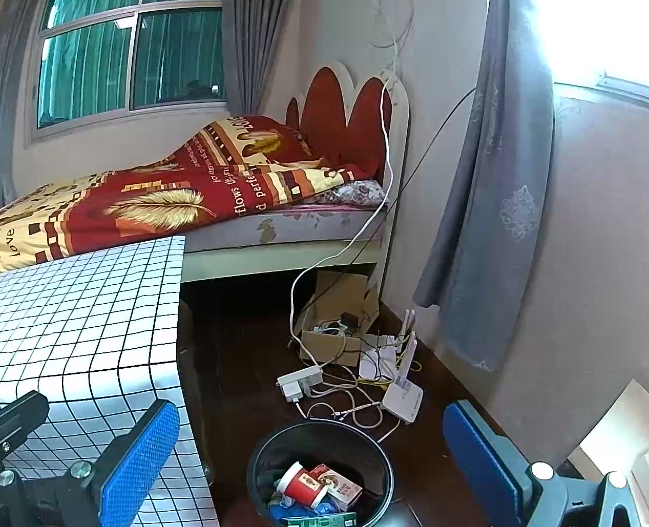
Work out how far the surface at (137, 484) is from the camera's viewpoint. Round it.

Estimated at 6 centimeters.

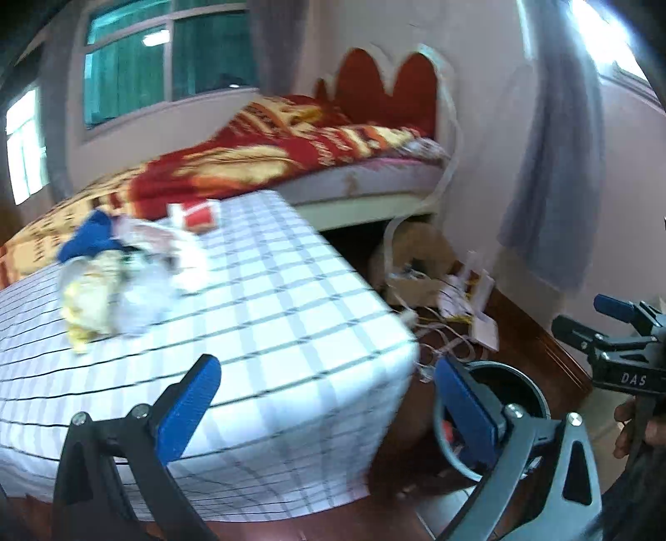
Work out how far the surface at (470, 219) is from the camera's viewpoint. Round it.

Estimated at 88 centimeters.

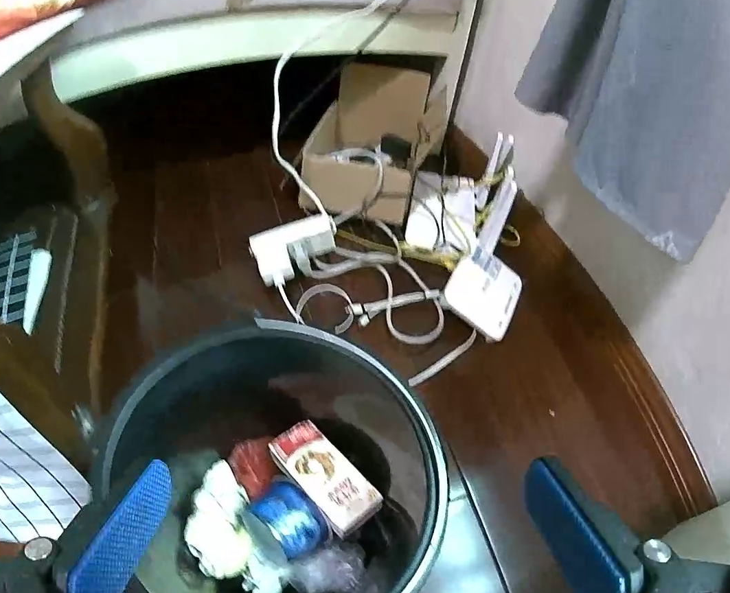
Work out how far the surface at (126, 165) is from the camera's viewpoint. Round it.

Estimated at 85 centimeters.

